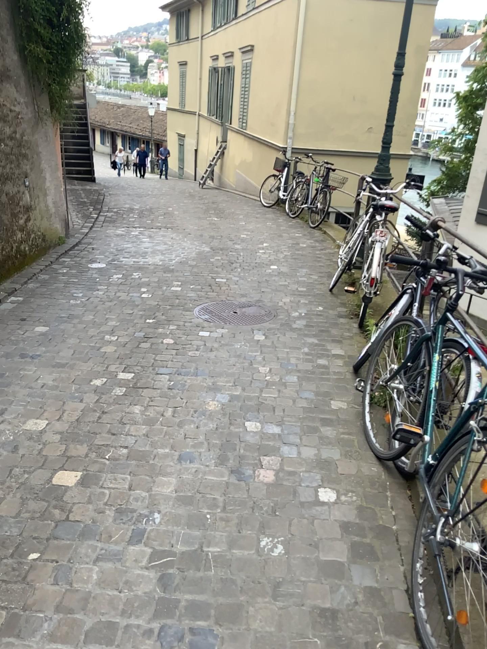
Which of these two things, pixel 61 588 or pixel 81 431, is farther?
pixel 81 431

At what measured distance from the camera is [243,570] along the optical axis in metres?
1.86

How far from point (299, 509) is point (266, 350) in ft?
5.65

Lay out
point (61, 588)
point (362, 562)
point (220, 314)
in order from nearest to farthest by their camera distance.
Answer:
point (61, 588)
point (362, 562)
point (220, 314)

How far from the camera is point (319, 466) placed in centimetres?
248

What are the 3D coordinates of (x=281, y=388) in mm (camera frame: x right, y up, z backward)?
(236, -426, -3250)

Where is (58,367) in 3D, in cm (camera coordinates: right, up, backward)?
(-116, -32, -338)

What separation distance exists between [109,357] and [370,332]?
190 centimetres

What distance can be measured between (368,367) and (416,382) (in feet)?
1.27

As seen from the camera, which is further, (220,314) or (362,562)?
(220,314)

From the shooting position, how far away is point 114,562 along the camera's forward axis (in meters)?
1.88

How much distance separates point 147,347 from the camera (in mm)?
3742

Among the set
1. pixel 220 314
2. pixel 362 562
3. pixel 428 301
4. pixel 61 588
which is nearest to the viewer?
pixel 61 588

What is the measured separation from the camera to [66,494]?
7.26 feet

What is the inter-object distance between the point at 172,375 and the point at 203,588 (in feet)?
5.49

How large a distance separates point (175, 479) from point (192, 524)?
309mm

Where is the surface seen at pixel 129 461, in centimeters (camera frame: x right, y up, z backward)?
(-52, -66, -246)

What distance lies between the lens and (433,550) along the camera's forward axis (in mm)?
1627

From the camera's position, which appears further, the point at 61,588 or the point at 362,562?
the point at 362,562

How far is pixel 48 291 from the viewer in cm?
484

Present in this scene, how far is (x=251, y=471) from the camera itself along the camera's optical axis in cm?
243

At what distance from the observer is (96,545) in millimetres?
1954

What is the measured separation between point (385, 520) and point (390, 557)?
0.68 feet
